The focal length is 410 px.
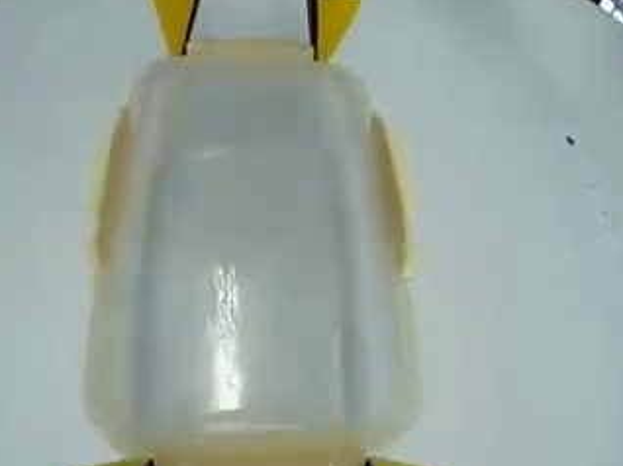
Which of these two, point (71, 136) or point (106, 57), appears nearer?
point (71, 136)

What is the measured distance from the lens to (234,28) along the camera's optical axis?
309mm

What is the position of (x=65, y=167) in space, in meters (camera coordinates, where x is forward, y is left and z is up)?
(0.221, 0.148, 0.044)

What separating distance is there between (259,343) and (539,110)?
34.7cm

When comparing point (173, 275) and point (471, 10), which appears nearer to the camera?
point (173, 275)

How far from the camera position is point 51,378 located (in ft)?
0.538

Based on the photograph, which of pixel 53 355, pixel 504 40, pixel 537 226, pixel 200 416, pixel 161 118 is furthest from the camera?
pixel 504 40

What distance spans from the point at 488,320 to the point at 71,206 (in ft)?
0.828

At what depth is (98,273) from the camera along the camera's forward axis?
19.0 centimetres

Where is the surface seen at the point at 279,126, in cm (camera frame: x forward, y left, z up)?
(22.2, 1.6, 5.9)

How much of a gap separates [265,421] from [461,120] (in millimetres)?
264

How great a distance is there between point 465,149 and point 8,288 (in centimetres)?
31.1

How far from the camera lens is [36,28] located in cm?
28.4

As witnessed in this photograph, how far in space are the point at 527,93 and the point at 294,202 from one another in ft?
0.985

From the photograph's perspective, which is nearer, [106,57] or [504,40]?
[106,57]

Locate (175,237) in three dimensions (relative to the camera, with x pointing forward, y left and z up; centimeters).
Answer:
(18.7, 6.3, -0.2)

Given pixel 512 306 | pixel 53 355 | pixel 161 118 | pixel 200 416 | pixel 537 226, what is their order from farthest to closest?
1. pixel 537 226
2. pixel 512 306
3. pixel 161 118
4. pixel 53 355
5. pixel 200 416

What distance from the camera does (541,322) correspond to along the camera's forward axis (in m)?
0.235

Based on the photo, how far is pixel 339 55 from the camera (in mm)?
313

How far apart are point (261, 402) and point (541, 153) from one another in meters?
0.304

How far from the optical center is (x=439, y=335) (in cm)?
21.6

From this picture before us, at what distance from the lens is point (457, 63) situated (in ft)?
1.142

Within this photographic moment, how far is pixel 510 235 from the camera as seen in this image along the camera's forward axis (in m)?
0.261
